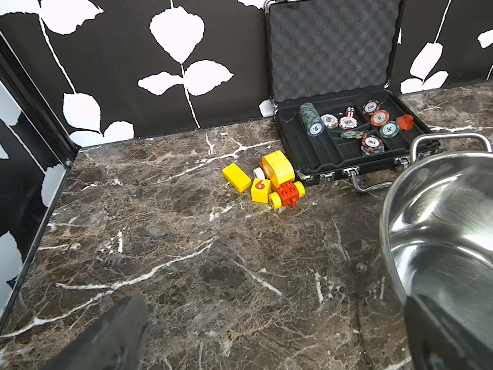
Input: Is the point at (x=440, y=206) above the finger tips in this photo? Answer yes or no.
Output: Yes
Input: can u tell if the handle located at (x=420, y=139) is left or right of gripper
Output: Right
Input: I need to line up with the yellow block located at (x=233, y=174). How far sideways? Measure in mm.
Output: Left: 76 mm
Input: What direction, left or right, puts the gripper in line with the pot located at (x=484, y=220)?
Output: Right
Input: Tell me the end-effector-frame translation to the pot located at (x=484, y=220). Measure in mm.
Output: Right: 279 mm / down: 146 mm / forward: 218 mm
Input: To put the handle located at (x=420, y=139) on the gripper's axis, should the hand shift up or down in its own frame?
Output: Down
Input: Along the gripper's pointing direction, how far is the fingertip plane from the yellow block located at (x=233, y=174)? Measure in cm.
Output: ~37.8 cm
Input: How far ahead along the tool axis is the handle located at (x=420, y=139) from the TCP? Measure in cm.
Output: ~23.7 cm
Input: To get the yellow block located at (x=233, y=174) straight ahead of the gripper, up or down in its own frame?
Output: Down
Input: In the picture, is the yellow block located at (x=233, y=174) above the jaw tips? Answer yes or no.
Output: Yes
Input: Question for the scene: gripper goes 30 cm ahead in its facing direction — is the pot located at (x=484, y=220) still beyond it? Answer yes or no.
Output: No
